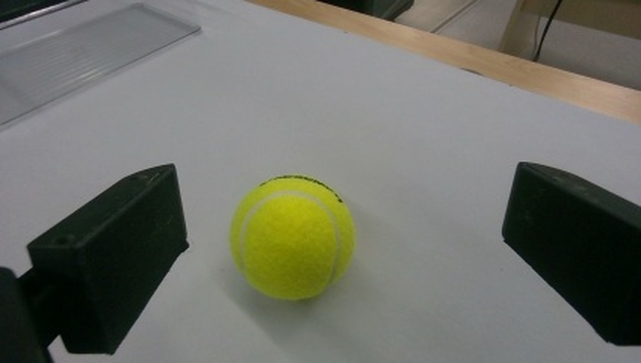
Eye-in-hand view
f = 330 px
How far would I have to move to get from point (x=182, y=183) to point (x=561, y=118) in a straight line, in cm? ~33.0cm
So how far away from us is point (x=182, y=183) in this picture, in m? Its depth is about 0.255m.
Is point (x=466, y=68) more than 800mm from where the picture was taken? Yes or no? no
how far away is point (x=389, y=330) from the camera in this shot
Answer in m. Around 0.178m.
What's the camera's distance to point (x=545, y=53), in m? Roughly 1.608m from the viewpoint.
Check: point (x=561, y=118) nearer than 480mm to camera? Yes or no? yes
